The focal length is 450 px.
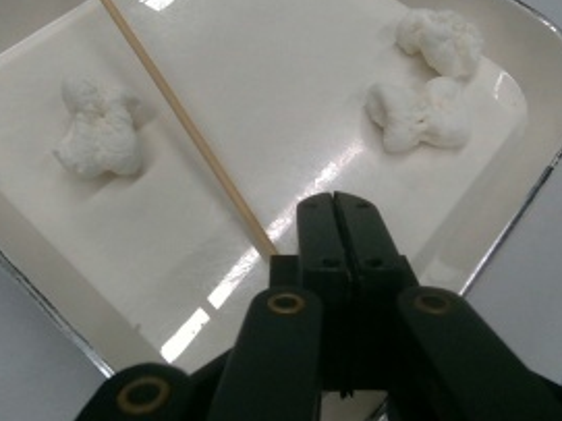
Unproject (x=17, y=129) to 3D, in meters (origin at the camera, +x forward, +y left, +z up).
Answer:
(0.124, 0.073, 0.022)

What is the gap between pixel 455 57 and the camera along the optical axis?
133mm

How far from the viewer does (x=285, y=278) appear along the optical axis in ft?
0.28

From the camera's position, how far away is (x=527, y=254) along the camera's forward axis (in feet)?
0.40

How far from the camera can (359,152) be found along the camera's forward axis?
12.8cm

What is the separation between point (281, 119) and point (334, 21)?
44mm

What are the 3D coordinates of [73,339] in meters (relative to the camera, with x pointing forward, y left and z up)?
(0.086, 0.040, -0.025)

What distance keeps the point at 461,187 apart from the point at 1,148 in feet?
0.42

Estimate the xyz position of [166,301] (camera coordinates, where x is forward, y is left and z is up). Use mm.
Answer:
(107, 27, -22)

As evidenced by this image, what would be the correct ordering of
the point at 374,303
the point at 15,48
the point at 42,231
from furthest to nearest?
the point at 15,48, the point at 42,231, the point at 374,303

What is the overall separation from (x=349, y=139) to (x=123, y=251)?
0.07 m

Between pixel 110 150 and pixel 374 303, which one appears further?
pixel 110 150

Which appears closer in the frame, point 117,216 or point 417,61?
point 117,216

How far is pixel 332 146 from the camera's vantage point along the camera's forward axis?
129 millimetres

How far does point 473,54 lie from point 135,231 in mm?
110

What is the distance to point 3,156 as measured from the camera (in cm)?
12.0

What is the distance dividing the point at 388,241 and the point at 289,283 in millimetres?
20

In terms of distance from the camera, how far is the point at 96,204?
116mm

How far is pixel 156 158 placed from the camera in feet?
0.40

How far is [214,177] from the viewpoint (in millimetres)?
122

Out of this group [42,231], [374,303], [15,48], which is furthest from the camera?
[15,48]

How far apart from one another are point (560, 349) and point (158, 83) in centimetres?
12.9

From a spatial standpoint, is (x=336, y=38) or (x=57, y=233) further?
(x=336, y=38)
